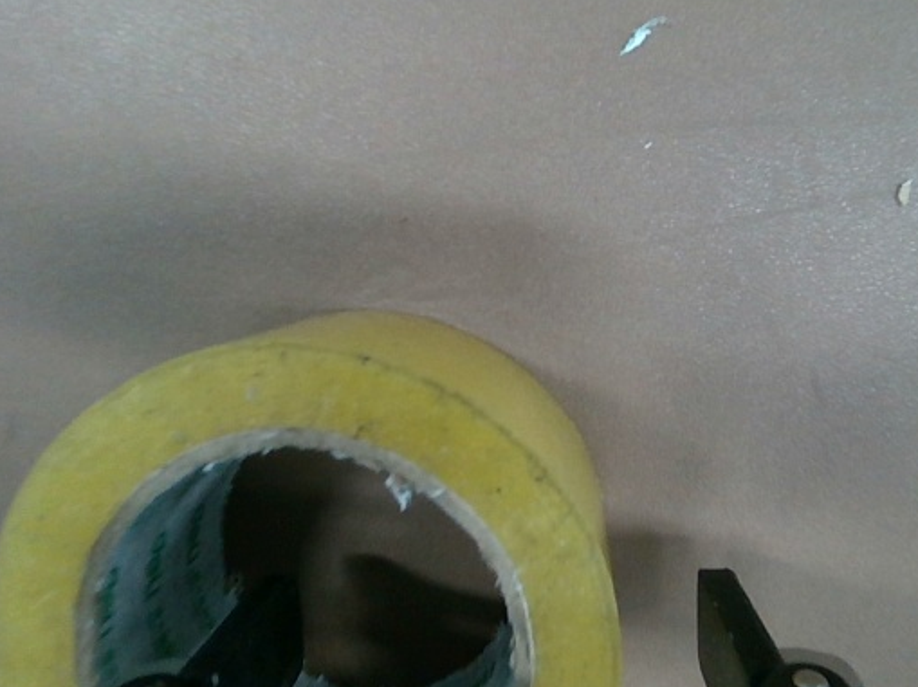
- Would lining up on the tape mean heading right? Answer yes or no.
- no
